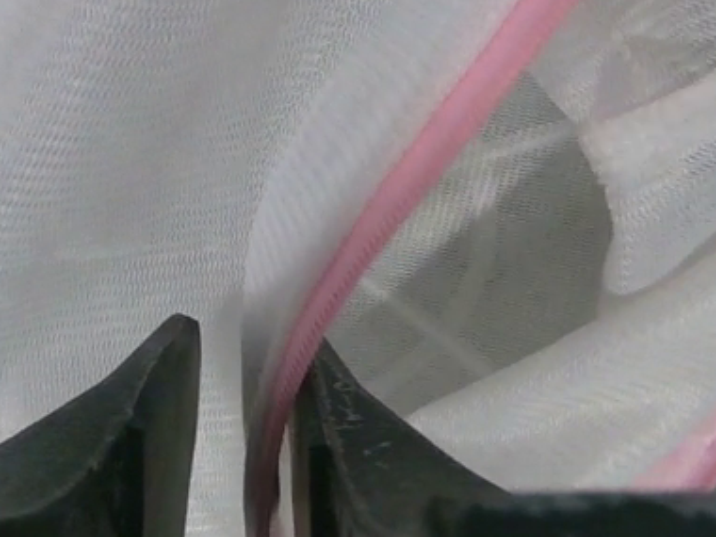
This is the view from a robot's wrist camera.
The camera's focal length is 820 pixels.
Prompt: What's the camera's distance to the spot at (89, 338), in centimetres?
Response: roughly 15.6 centimetres

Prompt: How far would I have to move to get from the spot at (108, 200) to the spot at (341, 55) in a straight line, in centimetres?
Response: roughly 5.0 centimetres

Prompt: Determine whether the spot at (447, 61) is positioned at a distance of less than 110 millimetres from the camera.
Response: nope

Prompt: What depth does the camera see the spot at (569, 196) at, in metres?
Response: roughly 0.186 metres

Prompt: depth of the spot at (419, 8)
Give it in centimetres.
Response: roughly 14.3 centimetres

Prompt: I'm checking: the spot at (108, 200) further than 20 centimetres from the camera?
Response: nope

